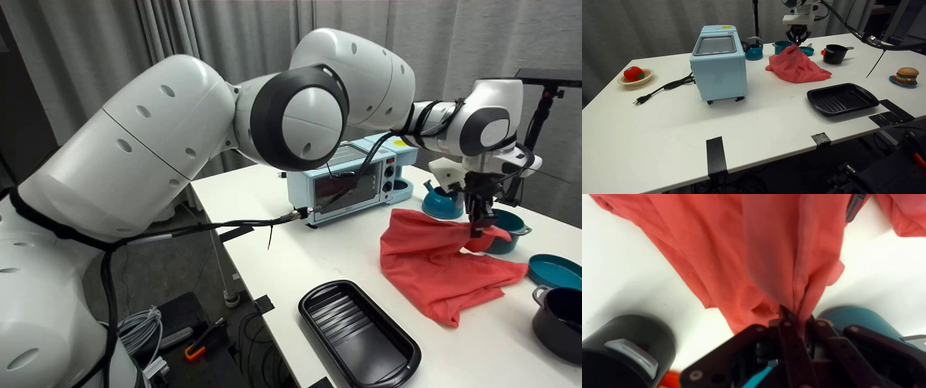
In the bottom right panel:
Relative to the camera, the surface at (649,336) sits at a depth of 10 in.
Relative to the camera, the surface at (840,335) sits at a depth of 5 in.
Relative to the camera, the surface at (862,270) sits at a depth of 10 in.
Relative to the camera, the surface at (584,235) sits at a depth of 10 in.
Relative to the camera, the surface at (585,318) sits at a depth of 12 in.
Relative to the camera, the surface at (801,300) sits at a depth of 6 in.
